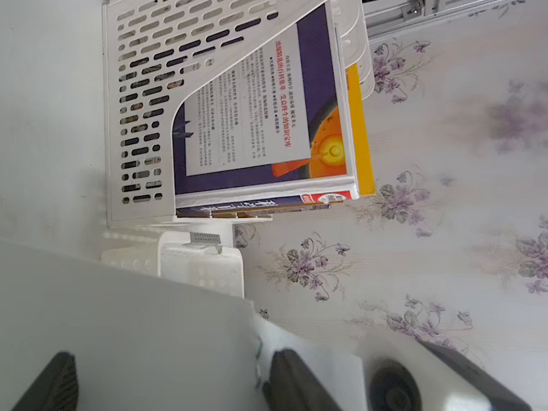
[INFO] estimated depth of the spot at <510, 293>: 73 cm
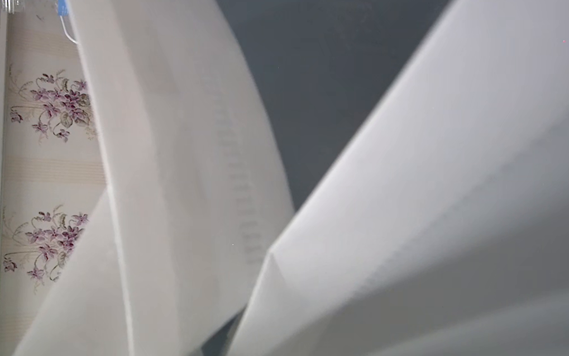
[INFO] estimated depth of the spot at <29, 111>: 57 cm
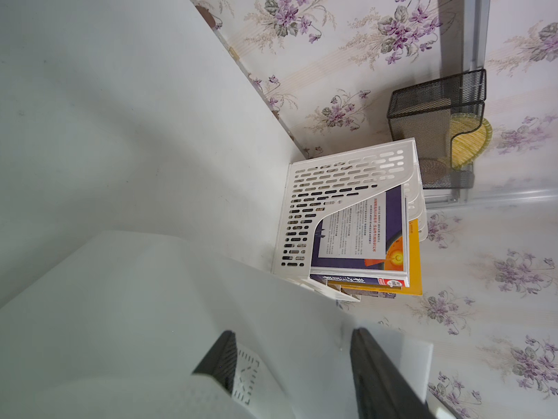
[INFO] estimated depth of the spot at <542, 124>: 47 cm
